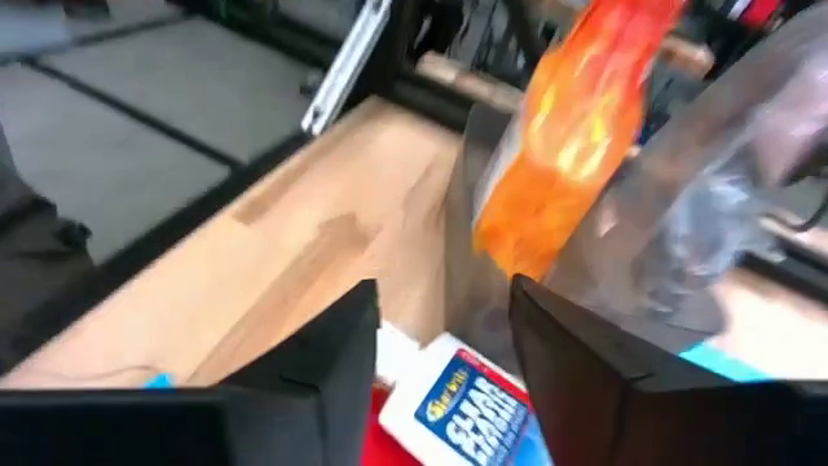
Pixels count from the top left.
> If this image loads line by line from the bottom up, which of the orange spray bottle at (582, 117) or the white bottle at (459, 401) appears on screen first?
the white bottle
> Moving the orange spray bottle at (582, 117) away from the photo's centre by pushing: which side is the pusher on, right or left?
left
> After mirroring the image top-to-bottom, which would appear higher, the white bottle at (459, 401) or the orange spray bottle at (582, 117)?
the white bottle
